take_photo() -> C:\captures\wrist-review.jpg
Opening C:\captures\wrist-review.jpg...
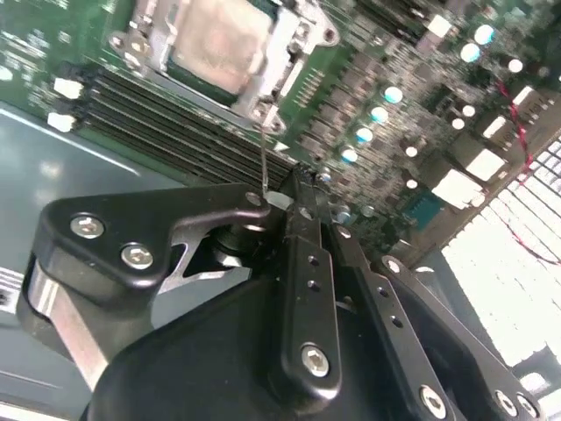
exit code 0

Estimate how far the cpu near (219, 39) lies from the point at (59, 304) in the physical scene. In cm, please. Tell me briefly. It comes to 14.6 cm.
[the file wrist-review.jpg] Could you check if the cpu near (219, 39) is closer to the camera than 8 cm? No
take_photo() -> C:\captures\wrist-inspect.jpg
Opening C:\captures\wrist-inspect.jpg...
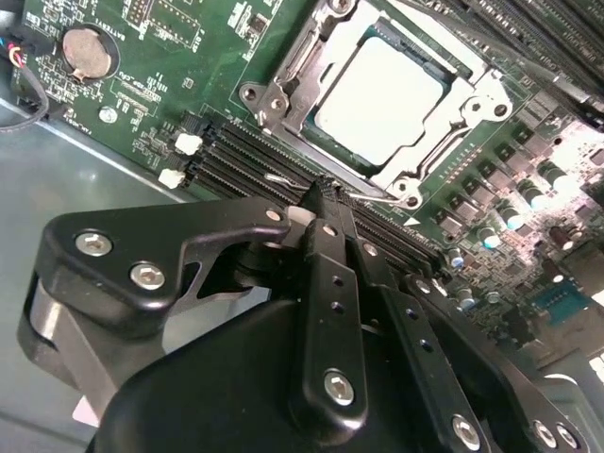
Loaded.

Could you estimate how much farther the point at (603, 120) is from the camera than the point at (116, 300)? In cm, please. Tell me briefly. by 8.8 cm
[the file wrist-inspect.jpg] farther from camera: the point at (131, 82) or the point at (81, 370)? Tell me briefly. Farther: the point at (131, 82)
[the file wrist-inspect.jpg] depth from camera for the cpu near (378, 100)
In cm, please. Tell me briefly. I'd say 15.5 cm.
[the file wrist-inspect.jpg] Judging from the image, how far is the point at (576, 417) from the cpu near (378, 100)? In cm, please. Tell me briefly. It's about 17.0 cm.
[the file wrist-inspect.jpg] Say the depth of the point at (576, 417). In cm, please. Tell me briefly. The camera is 17.0 cm from the point at (576, 417).
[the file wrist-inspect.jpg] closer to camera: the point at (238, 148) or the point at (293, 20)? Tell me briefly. Going with the point at (293, 20).
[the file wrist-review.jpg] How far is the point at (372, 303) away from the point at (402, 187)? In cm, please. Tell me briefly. Best guess: 15.5 cm.
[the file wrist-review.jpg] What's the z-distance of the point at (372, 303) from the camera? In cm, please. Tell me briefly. About 8.5 cm from the camera.
